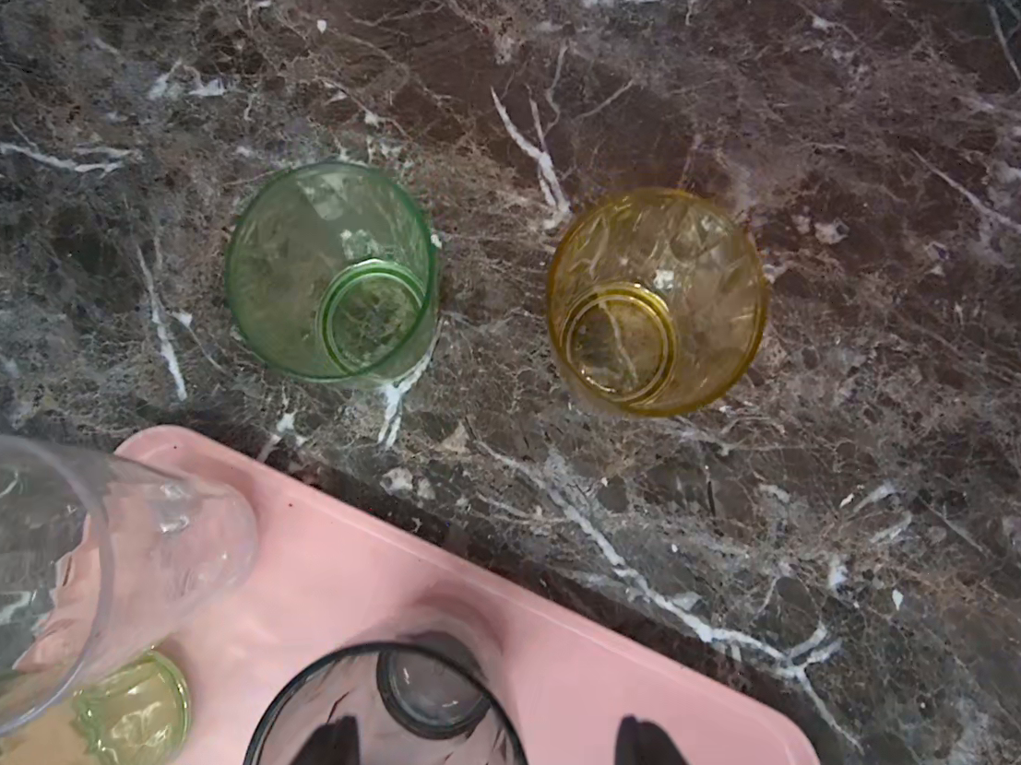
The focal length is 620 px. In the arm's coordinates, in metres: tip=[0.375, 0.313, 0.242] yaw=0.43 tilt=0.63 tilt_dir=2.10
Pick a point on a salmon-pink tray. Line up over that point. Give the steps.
Salmon-pink tray: pixel (338, 577)
Spot straight below the gripper: (506, 585)
Error right in the picture ≈ -0.085 m
Error up in the picture ≈ 0.003 m
Picture right, in the arm's axes = (cos(yaw), sin(yaw)) = (cos(0.43), sin(0.43)) = (0.909, 0.417)
Picture up, in the arm's axes = (-sin(yaw), cos(yaw)) = (-0.417, 0.909)
Move = error right × picture right + error up × picture up = -0.085 × (0.909, 0.417) + 0.003 × (-0.417, 0.909) = (-0.079, -0.033) m
New position = tip + move = (0.375, 0.313) + (-0.079, -0.033) = (0.296, 0.280) m
Length of the move = √((-0.079)² + (-0.033)²) = 0.086 m
Already lined up (within 0.02 m)? 0.086 ≥ 0.02, so no
